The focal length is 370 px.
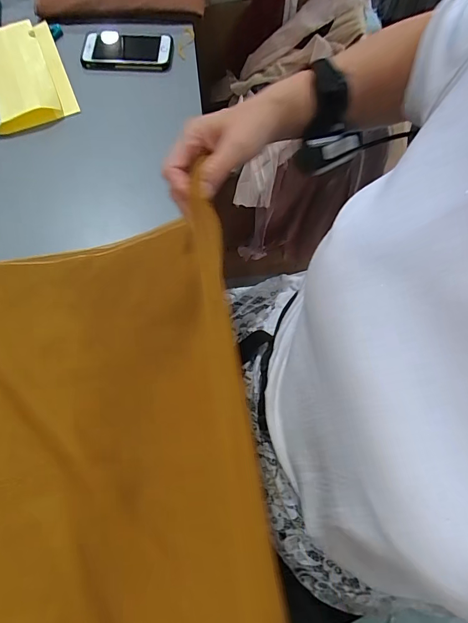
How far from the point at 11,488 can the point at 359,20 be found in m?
1.067

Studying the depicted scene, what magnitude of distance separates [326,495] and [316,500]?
0.059 ft

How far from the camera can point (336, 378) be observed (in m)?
0.257

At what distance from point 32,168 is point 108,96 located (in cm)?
16.1

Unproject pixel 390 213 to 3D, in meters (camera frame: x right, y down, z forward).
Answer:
(0.091, -0.058, 0.240)

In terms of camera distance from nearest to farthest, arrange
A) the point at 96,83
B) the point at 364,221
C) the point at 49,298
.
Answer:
the point at 364,221 → the point at 49,298 → the point at 96,83

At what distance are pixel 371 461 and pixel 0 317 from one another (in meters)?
0.411

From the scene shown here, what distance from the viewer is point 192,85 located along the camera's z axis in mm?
631

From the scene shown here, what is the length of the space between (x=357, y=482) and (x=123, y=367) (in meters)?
0.255

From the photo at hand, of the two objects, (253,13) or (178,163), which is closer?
(178,163)

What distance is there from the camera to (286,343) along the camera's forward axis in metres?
0.332

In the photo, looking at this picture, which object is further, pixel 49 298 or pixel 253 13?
pixel 253 13

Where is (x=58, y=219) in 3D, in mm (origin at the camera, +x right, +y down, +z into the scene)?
(-325, -168, 642)

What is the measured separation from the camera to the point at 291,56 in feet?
2.809

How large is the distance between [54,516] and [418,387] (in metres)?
0.349

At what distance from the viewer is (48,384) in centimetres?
38.5

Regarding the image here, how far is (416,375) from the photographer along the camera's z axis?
8.27 inches

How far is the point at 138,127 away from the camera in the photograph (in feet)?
2.009

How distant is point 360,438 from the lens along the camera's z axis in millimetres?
239

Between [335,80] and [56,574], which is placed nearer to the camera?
[56,574]

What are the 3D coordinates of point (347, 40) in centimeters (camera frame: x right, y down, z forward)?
(23.3, -58.0, 85.5)

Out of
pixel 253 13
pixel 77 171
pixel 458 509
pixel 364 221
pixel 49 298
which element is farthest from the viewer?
pixel 253 13

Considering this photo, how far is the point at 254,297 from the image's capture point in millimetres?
484
